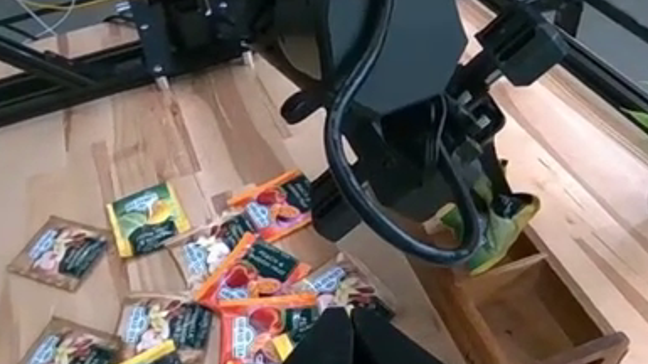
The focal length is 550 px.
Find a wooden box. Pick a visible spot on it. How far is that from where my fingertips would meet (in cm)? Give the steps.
Where the fingertips would meet: at (357, 327), depth ≈ 10.9 cm
Wooden box: at (505, 304), depth ≈ 40.3 cm
Ahead = object depth − fingertip depth = 40.3 − 10.9 = 29.4 cm
Right of the fingertips ≈ 13.9 cm
Down from the fingertips ≈ 3.3 cm
Straight-line distance = √(ahead² + right² + down²) = √(29.4² + 13.9² + 3.3²) = 32.7 cm
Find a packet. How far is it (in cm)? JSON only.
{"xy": [71, 354], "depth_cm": 41.5}
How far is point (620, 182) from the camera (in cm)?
47.7
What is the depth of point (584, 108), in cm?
54.6
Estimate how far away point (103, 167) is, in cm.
56.3
